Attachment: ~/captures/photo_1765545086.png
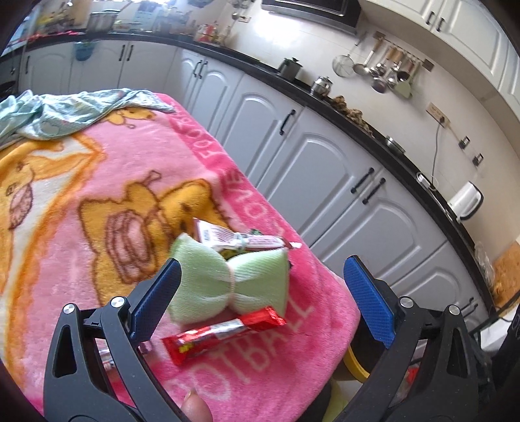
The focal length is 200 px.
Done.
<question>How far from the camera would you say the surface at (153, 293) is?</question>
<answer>7.5cm</answer>
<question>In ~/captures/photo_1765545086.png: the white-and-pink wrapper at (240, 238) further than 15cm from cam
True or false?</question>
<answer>true</answer>
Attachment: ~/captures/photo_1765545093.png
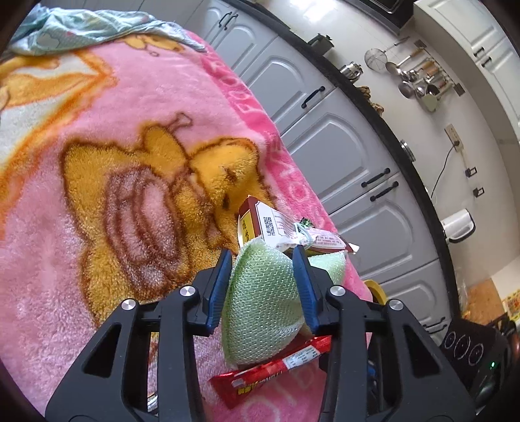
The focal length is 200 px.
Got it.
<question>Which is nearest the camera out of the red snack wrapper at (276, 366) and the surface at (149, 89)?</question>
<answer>the red snack wrapper at (276, 366)</answer>
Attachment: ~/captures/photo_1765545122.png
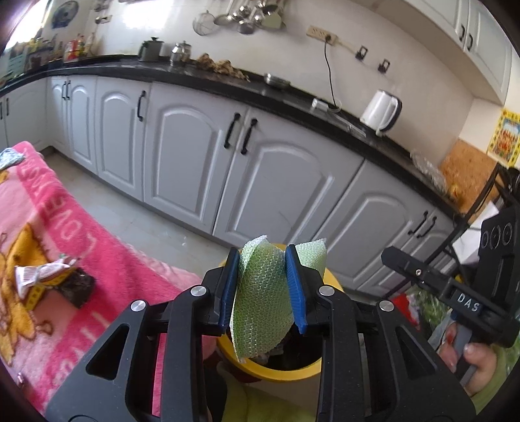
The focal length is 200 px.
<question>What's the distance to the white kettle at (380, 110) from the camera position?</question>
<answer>74.5cm</answer>
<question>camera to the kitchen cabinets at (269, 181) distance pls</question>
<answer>68.1cm</answer>
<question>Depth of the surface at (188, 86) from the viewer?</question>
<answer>53.6cm</answer>
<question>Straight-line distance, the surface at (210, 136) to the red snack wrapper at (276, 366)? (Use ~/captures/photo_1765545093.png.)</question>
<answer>22.2cm</answer>
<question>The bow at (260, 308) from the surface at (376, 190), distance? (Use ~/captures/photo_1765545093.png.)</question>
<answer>71.1cm</answer>
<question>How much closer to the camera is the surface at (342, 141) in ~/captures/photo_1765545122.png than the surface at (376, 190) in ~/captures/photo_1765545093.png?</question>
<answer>12.1cm</answer>
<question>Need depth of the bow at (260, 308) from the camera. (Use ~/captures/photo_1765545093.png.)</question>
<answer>10.2cm</answer>
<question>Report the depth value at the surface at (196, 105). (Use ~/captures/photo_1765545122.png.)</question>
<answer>58.0cm</answer>
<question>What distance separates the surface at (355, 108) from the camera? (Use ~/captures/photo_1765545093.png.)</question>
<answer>61.2cm</answer>
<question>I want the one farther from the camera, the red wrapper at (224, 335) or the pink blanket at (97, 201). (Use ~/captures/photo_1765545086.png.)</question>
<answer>the pink blanket</answer>
